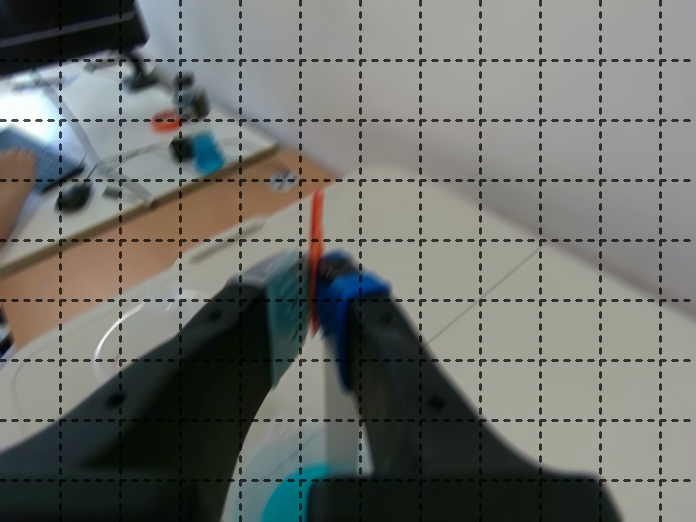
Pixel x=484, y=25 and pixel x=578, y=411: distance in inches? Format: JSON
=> {"answer_in": 18.9}
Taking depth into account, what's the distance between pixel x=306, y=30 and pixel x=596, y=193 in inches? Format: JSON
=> {"answer_in": 24.1}
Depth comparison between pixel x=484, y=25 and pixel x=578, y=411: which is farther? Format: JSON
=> {"answer": "pixel x=484, y=25"}
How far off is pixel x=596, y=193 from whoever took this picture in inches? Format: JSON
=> {"answer_in": 21.7}
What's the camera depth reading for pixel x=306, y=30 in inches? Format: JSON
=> {"answer_in": 32.6}
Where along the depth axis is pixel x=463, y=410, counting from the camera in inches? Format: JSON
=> {"answer_in": 2.5}
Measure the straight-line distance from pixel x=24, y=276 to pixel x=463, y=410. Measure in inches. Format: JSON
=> {"answer_in": 39.1}
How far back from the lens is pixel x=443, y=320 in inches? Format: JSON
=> {"answer_in": 16.5}
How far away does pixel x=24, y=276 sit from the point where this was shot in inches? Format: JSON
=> {"answer_in": 31.9}
